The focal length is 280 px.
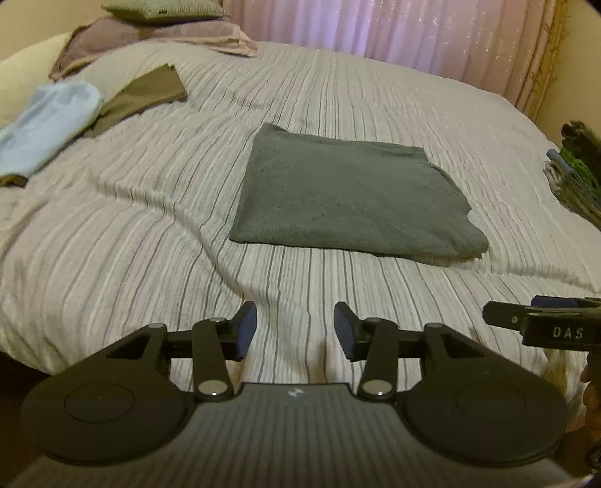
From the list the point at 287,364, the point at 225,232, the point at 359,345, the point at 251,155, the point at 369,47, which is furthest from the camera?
the point at 369,47

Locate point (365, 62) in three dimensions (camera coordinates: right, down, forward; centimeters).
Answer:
(28.1, -77.2, 99.0)

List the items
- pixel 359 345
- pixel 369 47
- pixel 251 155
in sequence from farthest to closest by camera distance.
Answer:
pixel 369 47 > pixel 251 155 > pixel 359 345

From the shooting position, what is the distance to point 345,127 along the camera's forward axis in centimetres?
49.6

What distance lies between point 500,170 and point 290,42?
4.991ft

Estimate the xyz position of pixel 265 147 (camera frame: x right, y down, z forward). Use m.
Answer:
(-0.044, -0.127, 0.352)

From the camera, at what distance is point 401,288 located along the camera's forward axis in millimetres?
239

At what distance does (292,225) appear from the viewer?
27.5cm

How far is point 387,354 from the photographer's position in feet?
0.247

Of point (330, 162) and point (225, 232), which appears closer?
point (225, 232)

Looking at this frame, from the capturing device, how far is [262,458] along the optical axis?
0.041 metres

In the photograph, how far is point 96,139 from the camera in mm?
378

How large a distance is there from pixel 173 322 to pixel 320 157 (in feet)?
0.871

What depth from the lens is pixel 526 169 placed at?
556 millimetres

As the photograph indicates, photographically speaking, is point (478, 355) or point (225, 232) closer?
point (478, 355)

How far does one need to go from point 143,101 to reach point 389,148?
1.541 feet

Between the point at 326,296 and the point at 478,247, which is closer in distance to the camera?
the point at 326,296

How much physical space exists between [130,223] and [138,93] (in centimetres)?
38.2

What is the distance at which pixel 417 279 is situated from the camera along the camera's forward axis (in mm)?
253

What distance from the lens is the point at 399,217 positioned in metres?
0.298

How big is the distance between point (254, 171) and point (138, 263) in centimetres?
16.9

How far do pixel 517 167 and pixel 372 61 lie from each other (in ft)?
2.709

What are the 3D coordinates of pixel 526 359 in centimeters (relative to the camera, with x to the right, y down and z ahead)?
(21.0, 10.7, 17.7)
